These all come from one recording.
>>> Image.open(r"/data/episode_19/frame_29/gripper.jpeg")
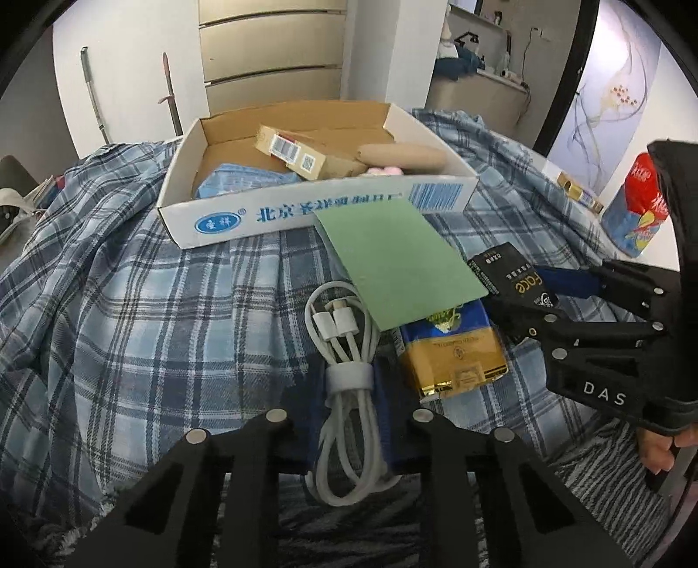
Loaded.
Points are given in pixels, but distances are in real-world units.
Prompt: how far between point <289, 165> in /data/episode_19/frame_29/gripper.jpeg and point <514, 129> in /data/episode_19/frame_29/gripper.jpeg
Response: Measured point to point, point <289, 165> in /data/episode_19/frame_29/gripper.jpeg and point <514, 129> in /data/episode_19/frame_29/gripper.jpeg are 1914 millimetres apart.

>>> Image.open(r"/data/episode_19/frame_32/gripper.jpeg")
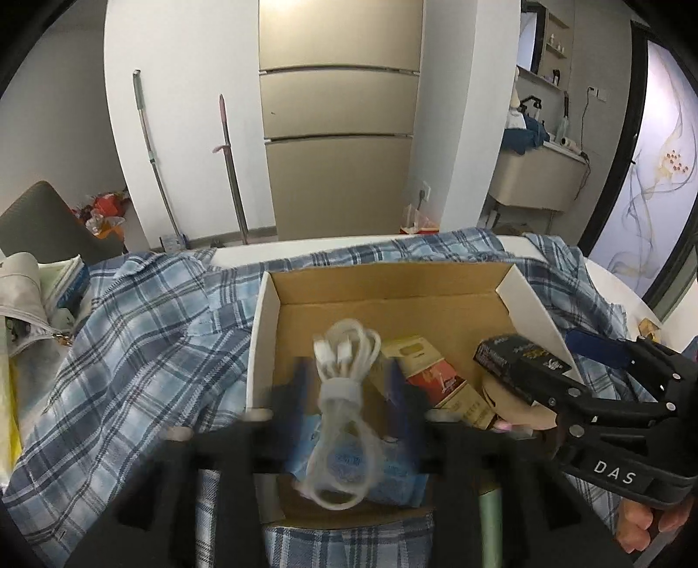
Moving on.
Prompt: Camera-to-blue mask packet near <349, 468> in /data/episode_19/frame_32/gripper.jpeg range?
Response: Seen from the camera, the blue mask packet near <349, 468> in /data/episode_19/frame_32/gripper.jpeg lies at a depth of 120 millimetres.

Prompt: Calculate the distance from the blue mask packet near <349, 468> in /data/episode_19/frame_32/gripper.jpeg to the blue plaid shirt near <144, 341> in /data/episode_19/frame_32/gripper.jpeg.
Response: The 3D distance between the blue mask packet near <349, 468> in /data/episode_19/frame_32/gripper.jpeg and the blue plaid shirt near <144, 341> in /data/episode_19/frame_32/gripper.jpeg comes to 192 millimetres.

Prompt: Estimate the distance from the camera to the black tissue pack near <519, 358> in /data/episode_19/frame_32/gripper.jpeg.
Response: The distance from the camera to the black tissue pack near <519, 358> in /data/episode_19/frame_32/gripper.jpeg comes out to 146 millimetres.

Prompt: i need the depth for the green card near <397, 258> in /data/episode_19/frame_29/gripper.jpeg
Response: The range from the camera to the green card near <397, 258> in /data/episode_19/frame_29/gripper.jpeg is 141 millimetres.

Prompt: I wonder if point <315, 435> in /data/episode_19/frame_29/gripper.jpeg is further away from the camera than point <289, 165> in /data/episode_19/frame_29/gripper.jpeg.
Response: no

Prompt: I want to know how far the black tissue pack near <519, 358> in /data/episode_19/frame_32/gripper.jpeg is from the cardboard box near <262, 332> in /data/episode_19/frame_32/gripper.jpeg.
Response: Measured in 3D, the distance from the black tissue pack near <519, 358> in /data/episode_19/frame_32/gripper.jpeg to the cardboard box near <262, 332> in /data/episode_19/frame_32/gripper.jpeg is 174 millimetres.

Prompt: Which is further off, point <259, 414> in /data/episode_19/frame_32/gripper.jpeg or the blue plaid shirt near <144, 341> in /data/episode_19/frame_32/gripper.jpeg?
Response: Of the pair point <259, 414> in /data/episode_19/frame_32/gripper.jpeg and the blue plaid shirt near <144, 341> in /data/episode_19/frame_32/gripper.jpeg, the one farther out is the blue plaid shirt near <144, 341> in /data/episode_19/frame_32/gripper.jpeg.

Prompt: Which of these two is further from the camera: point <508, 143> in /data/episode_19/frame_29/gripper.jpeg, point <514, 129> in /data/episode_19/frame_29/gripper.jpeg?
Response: Between point <508, 143> in /data/episode_19/frame_29/gripper.jpeg and point <514, 129> in /data/episode_19/frame_29/gripper.jpeg, the one lying at greater depth is point <514, 129> in /data/episode_19/frame_29/gripper.jpeg.

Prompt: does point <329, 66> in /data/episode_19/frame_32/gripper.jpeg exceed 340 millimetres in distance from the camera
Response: yes

